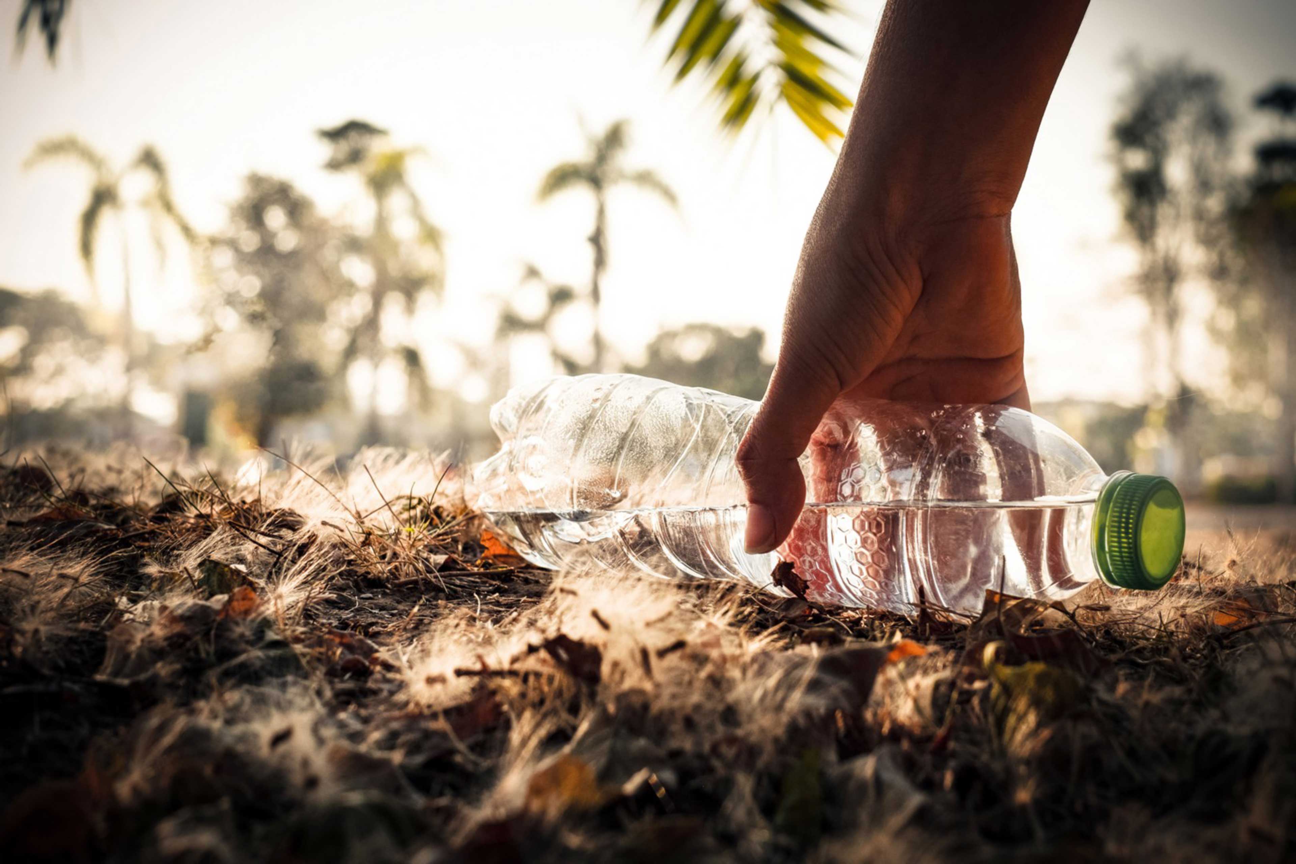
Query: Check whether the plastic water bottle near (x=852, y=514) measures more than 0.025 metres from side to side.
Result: yes
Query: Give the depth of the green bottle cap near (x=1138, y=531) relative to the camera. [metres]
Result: 0.208 metres
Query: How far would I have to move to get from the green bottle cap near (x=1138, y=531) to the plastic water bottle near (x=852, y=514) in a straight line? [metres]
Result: 0.090 metres
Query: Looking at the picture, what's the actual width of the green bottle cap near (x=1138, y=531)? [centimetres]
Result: 2.7 centimetres
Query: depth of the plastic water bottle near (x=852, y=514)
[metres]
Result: 0.283 metres
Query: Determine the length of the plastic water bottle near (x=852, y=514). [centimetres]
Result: 22.9 centimetres
